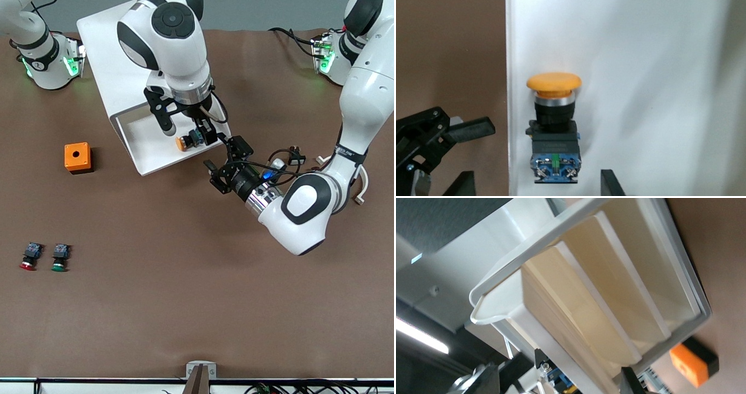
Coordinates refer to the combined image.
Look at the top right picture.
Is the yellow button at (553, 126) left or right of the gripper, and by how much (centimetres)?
Right: 1.2 cm.
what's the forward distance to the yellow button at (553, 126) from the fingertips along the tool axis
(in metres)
0.107 m.
